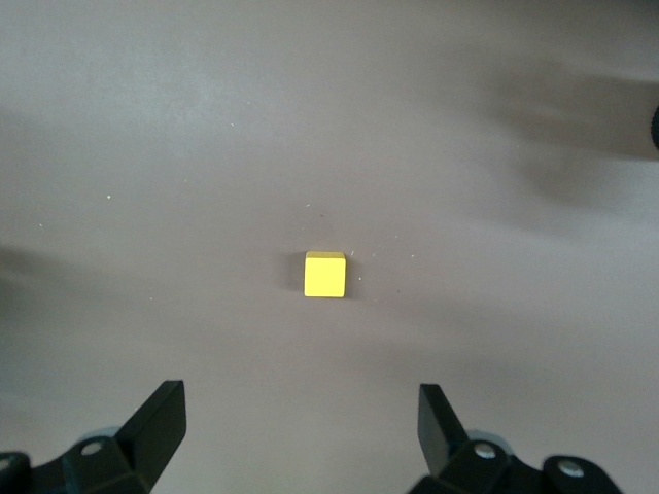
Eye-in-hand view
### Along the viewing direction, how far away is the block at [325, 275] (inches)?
19.4 in

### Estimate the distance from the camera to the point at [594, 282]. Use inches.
21.5 in

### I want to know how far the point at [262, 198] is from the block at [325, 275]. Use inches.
5.3 in

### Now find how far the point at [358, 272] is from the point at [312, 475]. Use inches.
12.6 in

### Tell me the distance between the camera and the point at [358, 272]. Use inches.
21.4 in

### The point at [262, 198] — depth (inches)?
20.8 in

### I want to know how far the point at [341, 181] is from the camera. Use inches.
20.7 in

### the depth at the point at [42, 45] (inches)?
19.6 in

